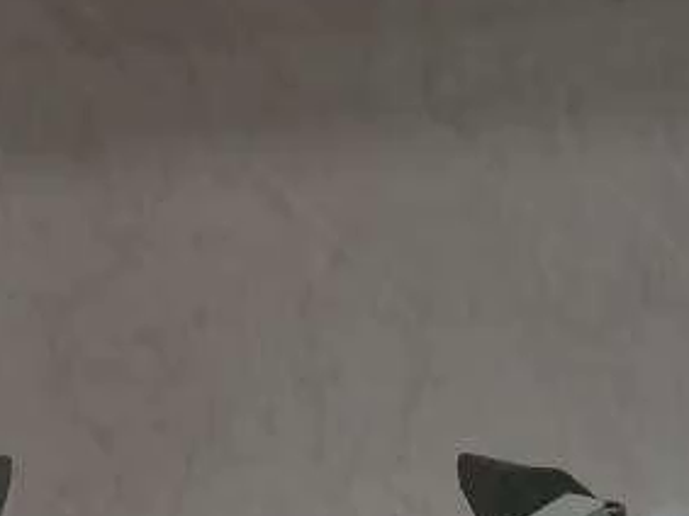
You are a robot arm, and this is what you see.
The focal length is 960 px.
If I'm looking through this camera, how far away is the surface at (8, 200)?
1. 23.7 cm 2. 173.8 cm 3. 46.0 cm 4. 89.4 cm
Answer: 3
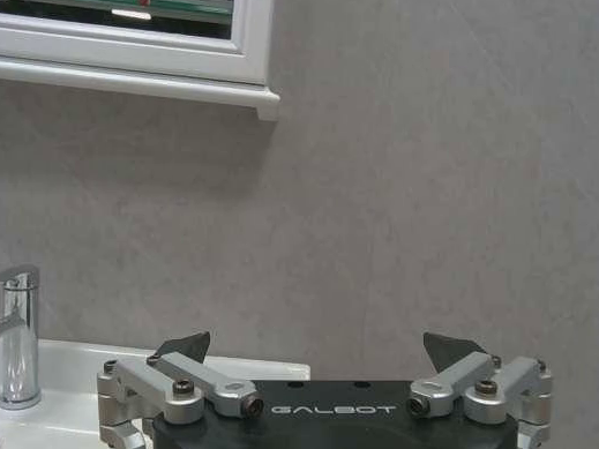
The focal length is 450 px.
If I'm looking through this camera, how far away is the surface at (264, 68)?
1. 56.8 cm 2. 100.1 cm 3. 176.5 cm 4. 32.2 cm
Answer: 1
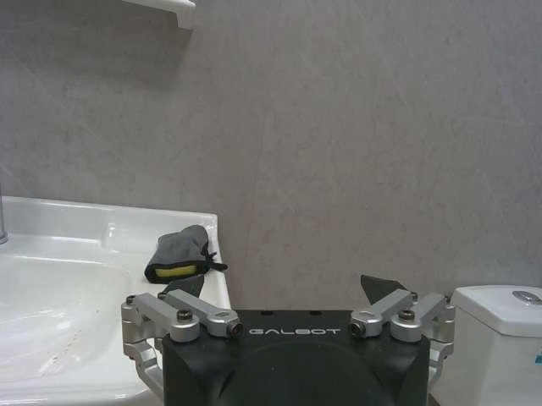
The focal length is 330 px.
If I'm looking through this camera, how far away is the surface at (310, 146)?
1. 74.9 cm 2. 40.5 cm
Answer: 1
